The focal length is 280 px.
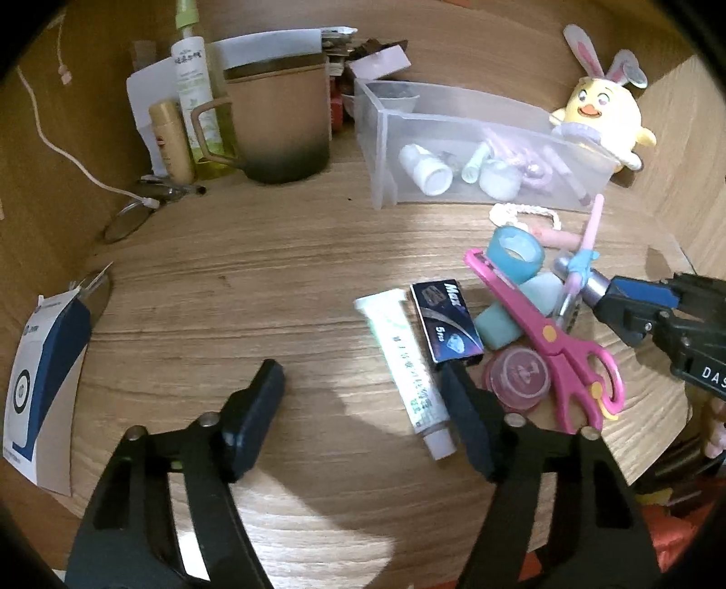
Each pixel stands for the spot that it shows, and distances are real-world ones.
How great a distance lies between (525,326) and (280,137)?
0.218 meters

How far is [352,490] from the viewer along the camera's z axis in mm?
93

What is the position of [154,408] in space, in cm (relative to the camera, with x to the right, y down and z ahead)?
(-11.0, 6.1, 10.7)

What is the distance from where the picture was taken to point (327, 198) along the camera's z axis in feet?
0.712

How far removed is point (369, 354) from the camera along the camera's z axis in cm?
13.3

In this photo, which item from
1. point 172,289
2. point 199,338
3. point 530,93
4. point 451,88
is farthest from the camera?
point 530,93

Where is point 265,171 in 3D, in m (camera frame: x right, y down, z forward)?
(-0.086, -0.107, 0.218)

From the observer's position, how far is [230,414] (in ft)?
0.247

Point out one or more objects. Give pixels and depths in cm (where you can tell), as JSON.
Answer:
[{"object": "white cable", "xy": [54, 146]}, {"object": "blue-white card", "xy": [41, 380]}, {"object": "brown mug", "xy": [282, 127], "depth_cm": 18.8}]

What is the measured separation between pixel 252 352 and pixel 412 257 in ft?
0.365

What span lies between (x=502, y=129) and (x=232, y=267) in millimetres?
211

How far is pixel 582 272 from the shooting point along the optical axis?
0.134 meters

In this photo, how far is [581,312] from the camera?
0.479 feet

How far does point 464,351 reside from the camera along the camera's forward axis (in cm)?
12.1

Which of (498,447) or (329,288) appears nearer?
(498,447)

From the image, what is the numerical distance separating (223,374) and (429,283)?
0.117 metres

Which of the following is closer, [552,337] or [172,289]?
[552,337]

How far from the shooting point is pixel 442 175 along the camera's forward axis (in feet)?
0.623
